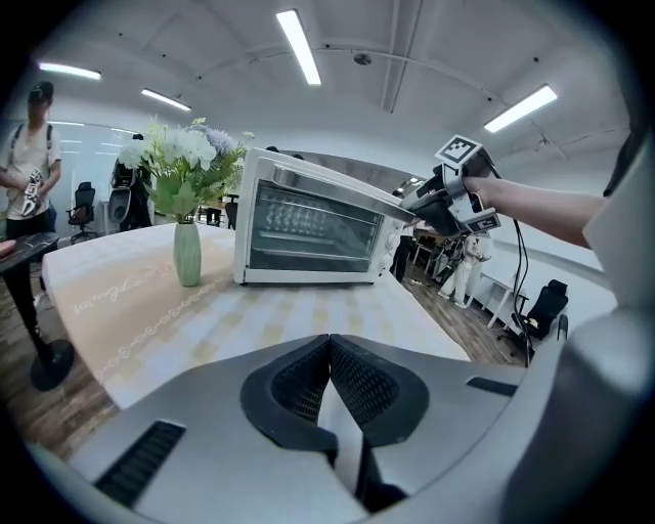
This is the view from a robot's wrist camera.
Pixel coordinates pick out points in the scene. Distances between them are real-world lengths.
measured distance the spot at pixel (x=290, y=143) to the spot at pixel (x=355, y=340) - 443.6 cm.
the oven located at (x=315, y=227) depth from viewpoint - 33.9 cm.
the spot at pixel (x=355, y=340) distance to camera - 9.6 cm.
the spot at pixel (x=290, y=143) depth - 324.2 cm.
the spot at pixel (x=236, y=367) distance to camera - 6.2 cm.
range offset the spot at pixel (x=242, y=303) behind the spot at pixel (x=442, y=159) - 7.3 cm.
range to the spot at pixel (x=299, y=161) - 25.6 cm.
